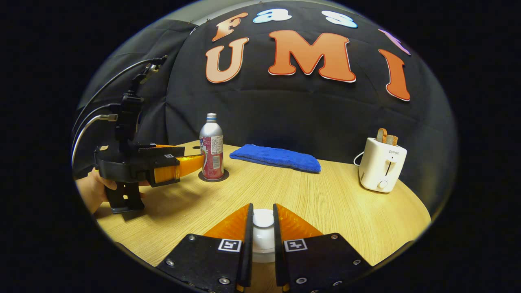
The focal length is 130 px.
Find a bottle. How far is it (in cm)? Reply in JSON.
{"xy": [211, 147], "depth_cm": 32.3}
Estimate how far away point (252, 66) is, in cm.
48.5
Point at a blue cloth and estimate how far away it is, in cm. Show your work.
Location: (276, 158)
Endpoints: (235, 150), (320, 164)
Size in pixels = sqrt((320 - 235)^2 + (164 - 150)^2) = 86 px
Physical size: about 35.6 cm
Distance from the camera = focal length * physical size / size in pixels = 130 * 35.6 / 86 = 53.8 cm
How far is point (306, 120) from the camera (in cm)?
50.7
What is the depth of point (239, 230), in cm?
8.9
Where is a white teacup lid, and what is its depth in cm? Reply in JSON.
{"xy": [263, 219], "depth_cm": 11.5}
